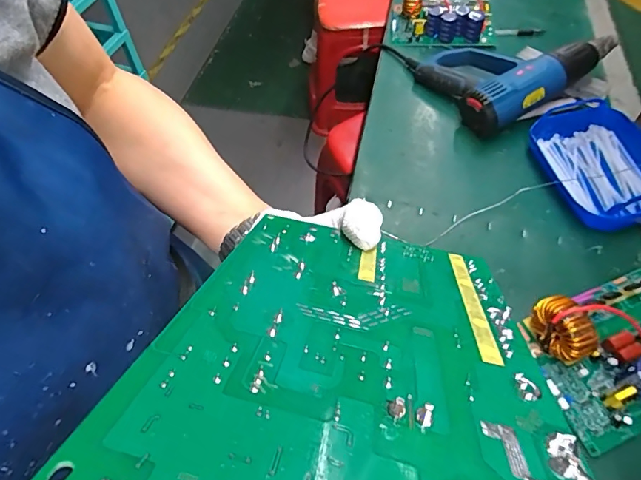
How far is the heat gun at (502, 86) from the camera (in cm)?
76.0
